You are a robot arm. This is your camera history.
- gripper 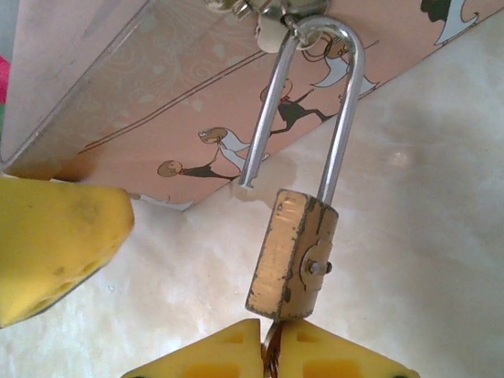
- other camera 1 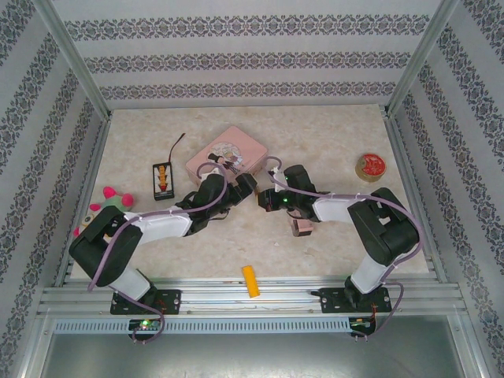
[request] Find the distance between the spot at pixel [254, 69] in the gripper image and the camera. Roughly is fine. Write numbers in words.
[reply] one hundred thirteen millimetres
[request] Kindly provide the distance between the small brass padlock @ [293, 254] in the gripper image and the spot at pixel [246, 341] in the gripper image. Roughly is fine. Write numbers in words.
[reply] twenty-two millimetres
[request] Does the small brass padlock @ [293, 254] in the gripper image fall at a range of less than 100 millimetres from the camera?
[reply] yep
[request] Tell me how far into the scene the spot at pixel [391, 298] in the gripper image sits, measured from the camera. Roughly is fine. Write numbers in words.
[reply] one hundred seventeen millimetres
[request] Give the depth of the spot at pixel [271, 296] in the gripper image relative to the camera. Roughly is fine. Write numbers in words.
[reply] seventy-five millimetres
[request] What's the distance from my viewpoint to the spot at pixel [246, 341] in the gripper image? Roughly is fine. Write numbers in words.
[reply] seventy-seven millimetres
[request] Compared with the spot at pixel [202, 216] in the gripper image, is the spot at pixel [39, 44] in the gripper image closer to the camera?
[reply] yep
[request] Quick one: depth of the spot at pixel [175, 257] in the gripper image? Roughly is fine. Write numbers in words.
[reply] one hundred ninety-four millimetres
